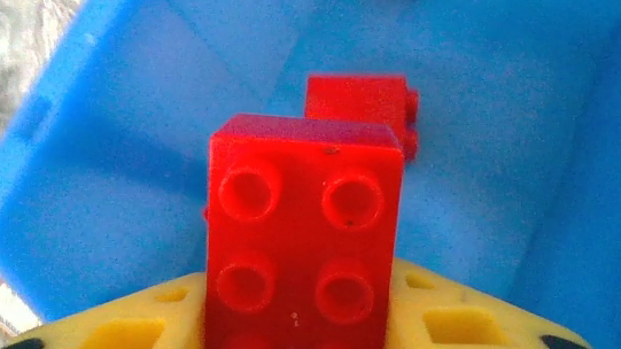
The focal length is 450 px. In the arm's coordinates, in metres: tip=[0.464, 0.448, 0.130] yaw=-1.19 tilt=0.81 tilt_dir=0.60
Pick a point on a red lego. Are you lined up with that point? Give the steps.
Red lego: at (303, 240)
Going straight down, the gripper lands at: (290, 289)
Error right in the image ≈ 0.007 m
Error up in the image ≈ 0.008 m
Image right, in the arm's axes = (cos(yaw), sin(yaw)) = (cos(-1.19), sin(-1.19)) = (0.372, -0.928)
Image up, in the arm's axes = (-sin(yaw), cos(yaw)) = (0.928, 0.372)
Move = error right * image right + error up * image up = 0.007 * (0.372, -0.928) + 0.008 * (0.928, 0.372) = (0.010, -0.004) m
Target = tip + move = (0.464, 0.448) + (0.010, -0.004) = (0.474, 0.444) m
Length of the move = sqrt(0.010^2 + (-0.004)^2) = 0.011 m
Lined up (within 0.02 m)? 0.011 < 0.02, so yes
